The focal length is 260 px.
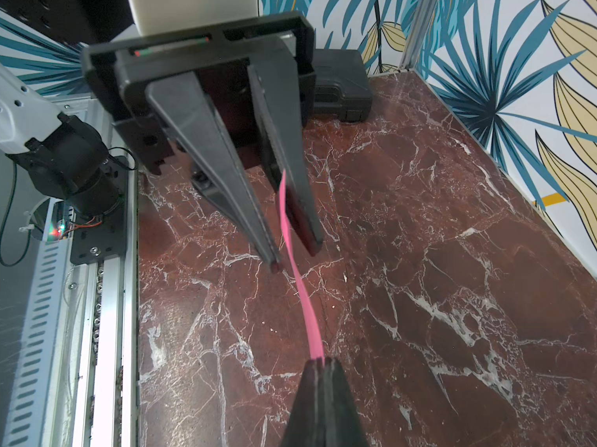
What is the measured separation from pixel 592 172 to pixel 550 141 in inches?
3.38

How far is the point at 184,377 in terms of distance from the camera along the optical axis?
13.89 inches

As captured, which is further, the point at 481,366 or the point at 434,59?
the point at 434,59

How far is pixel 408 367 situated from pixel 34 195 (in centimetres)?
65.4

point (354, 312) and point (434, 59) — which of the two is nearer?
point (354, 312)

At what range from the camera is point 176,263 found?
43.1 centimetres

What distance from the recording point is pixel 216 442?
318mm

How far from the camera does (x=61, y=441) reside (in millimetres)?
321

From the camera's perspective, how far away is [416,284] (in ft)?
1.343

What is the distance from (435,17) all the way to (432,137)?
323 millimetres

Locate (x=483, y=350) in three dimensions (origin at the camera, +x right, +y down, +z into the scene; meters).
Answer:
(0.267, 0.171, 0.359)

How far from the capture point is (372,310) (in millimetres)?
391

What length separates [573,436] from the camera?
0.308 m

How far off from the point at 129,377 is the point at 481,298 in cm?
50.9

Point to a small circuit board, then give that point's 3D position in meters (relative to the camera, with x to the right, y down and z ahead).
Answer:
[59,233], at (-0.375, 0.014, 0.452)

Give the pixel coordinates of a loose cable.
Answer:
[8, 218]

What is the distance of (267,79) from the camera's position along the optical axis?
0.391 feet

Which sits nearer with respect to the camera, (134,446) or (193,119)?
(193,119)

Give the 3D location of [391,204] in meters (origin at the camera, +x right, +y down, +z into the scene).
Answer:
(0.179, -0.033, 0.488)
